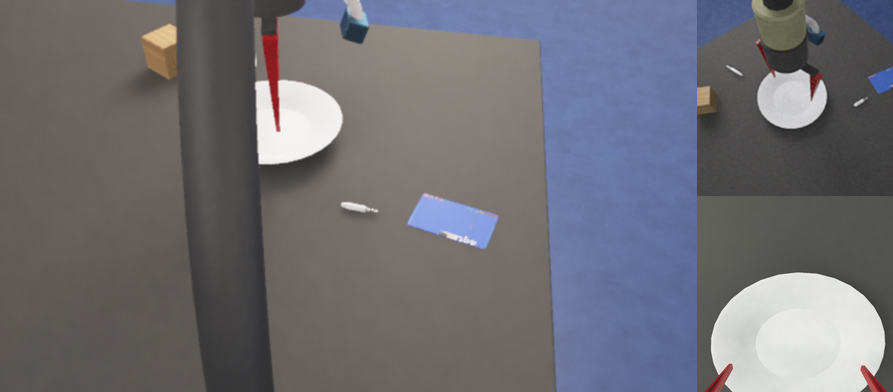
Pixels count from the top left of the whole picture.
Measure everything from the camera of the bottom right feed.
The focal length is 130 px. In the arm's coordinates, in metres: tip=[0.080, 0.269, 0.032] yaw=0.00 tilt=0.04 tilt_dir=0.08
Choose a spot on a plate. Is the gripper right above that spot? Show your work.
Plate: pixel (797, 343)
Going straight down, the gripper lands at: (795, 341)
Error right in the image ≈ 0.003 m
Error up in the image ≈ -0.003 m
Image right, in the arm's axes = (cos(yaw), sin(yaw)) = (cos(0.00), sin(0.00)) = (1.000, 0.000)
Image up, in the arm's axes = (-sin(yaw), cos(yaw)) = (0.000, 1.000)
Move = error right · image right + error up · image up = 0.003 · (1.000, 0.000) + (-0.003) · (0.000, 1.000) = (0.003, -0.003) m
Target = tip + move = (0.080, 0.269) + (0.003, -0.003) = (0.083, 0.266) m
Distance to move = √(0.003² + (-0.003)²) = 0.004 m
Lined up (within 0.02 m)? 0.004 < 0.02, so yes
